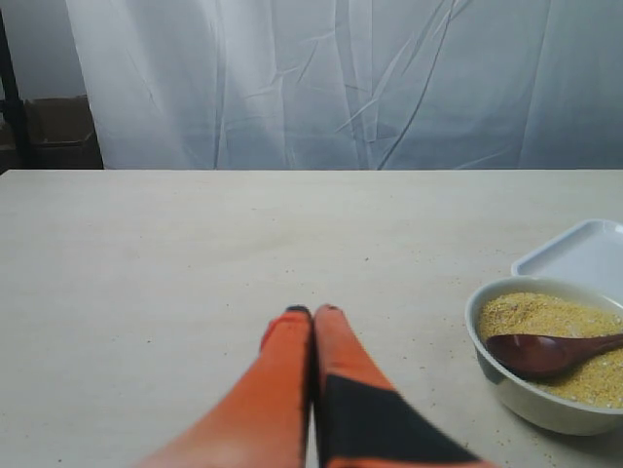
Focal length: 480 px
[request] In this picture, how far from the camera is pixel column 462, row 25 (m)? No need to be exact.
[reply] 0.73 m
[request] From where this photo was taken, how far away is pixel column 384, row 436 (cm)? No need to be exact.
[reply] 7 cm
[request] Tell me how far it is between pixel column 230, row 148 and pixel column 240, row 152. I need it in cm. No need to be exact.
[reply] 2 cm
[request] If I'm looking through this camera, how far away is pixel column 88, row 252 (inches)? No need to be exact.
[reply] 21 in
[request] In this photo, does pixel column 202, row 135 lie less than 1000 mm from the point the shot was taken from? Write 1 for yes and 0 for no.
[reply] 1
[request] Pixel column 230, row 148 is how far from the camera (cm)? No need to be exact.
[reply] 84 cm
